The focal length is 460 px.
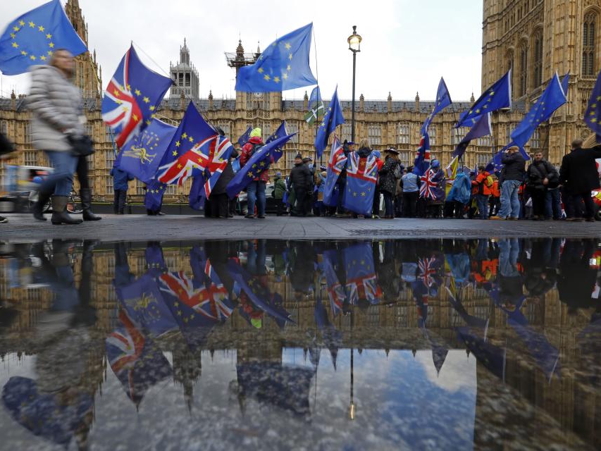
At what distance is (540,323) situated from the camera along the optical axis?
4.06 ft

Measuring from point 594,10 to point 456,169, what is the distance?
1491 inches

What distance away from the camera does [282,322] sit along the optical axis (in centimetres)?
123

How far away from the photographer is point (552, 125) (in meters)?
38.7

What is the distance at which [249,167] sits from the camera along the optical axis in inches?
309

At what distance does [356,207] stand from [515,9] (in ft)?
153

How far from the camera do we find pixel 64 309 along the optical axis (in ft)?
4.40

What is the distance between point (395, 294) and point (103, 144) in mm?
41511

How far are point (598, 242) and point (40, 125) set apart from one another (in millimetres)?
4972

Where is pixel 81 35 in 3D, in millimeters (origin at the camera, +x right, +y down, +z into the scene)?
(-21276, -18443, 44191)

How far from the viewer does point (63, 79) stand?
4096 mm

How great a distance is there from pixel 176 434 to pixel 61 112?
422 cm

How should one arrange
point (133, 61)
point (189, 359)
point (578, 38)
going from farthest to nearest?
1. point (578, 38)
2. point (133, 61)
3. point (189, 359)

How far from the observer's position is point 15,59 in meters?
6.55

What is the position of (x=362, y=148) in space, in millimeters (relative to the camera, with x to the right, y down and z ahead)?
(1203, -1498, 8939)

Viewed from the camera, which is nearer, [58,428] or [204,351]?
[58,428]

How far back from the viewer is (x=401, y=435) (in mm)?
636

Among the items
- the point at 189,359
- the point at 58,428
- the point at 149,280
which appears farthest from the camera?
the point at 149,280

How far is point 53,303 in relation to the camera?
1417 millimetres

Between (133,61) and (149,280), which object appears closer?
(149,280)

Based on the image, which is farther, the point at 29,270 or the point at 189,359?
the point at 29,270

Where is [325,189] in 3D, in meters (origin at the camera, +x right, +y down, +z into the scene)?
(0.56, -0.78, 10.12)

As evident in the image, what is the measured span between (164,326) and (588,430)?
908mm
